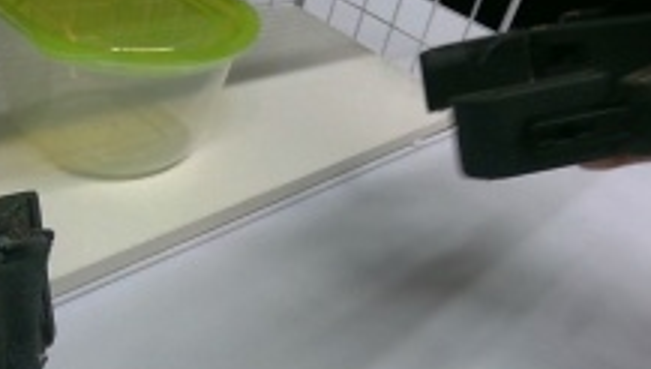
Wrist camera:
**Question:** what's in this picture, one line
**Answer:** A see-through tub with a green lid on a white surface, seen between two dark gripper fingers.

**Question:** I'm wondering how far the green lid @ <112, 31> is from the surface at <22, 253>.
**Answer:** 212 millimeters.

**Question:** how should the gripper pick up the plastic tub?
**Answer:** Grip it gently around the sides of the body, since the thin plastic may flex and the lid could pop off.

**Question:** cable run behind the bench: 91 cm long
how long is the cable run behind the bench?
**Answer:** It's 91 cm long.

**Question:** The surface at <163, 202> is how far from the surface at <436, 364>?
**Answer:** 124 millimeters.

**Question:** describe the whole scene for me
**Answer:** A clear plastic container with a green lid sits on a white board or shelf at the upper left, with a white wire grid behind it. Dark gripper fingers show at the left and right edges. The lower part of the view is a plain pale surface with a soft shadow.

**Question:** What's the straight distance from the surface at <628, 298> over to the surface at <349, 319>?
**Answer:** 152 millimeters.

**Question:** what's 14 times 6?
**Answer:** 14 times 6 is 84.

